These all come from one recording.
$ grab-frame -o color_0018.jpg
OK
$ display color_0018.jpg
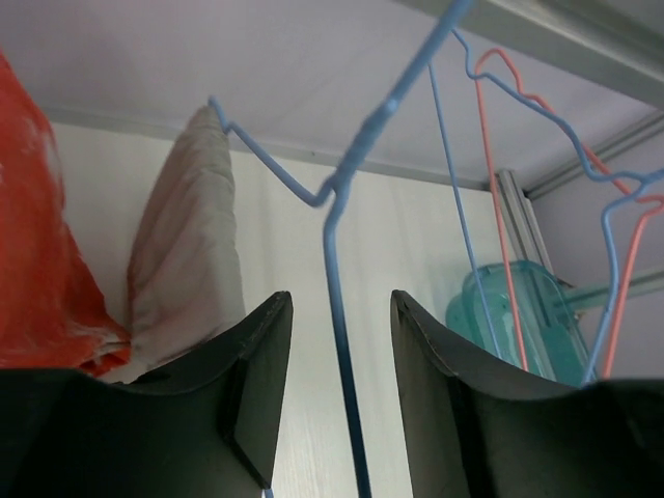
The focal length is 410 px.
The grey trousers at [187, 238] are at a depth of 26.1 cm.
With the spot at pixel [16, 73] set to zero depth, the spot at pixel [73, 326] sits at -14.5 cm.
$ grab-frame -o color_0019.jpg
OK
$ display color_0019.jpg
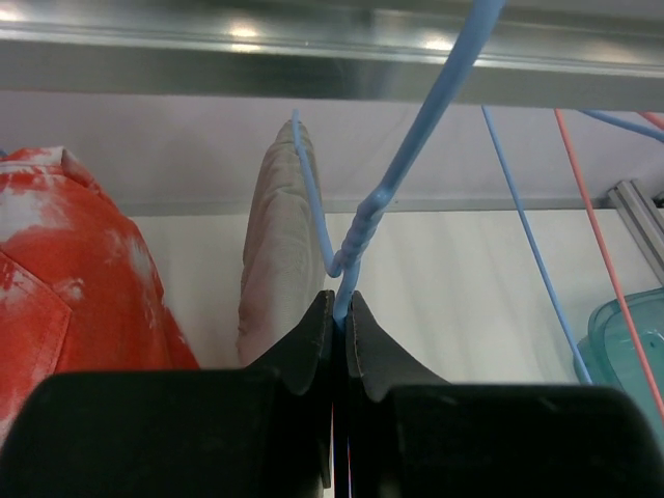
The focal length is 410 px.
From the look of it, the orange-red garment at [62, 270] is 24.0 cm from the camera.
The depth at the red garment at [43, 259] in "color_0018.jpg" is 27.5 cm.
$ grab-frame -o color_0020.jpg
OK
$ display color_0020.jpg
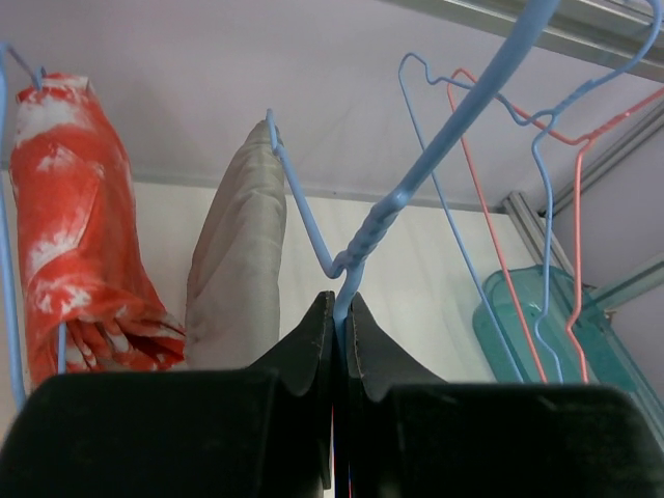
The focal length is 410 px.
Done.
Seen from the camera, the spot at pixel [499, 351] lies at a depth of 64.6 cm.
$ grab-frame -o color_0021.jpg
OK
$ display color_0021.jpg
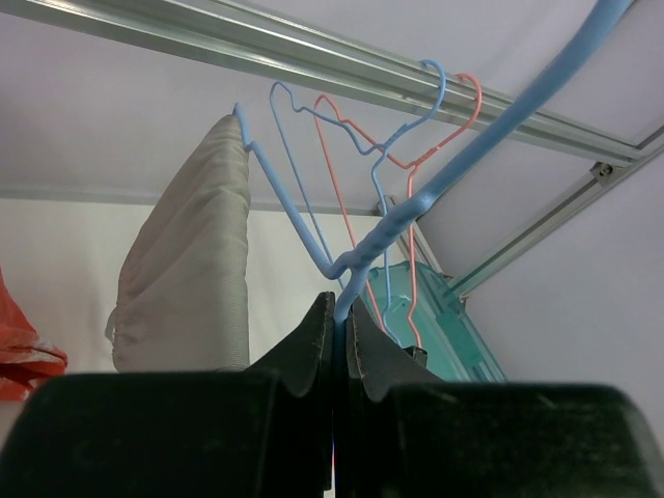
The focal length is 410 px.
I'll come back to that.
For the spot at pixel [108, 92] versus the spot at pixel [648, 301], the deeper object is the spot at pixel [648, 301].
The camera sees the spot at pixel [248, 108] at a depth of 66.2 cm.
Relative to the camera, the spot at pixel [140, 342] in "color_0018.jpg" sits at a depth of 34.0 cm.
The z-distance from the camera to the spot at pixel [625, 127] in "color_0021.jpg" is 68.6 cm.
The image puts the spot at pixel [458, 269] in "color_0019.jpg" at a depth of 61.8 cm.
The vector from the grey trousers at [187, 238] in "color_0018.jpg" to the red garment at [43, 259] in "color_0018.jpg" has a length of 10.7 cm.
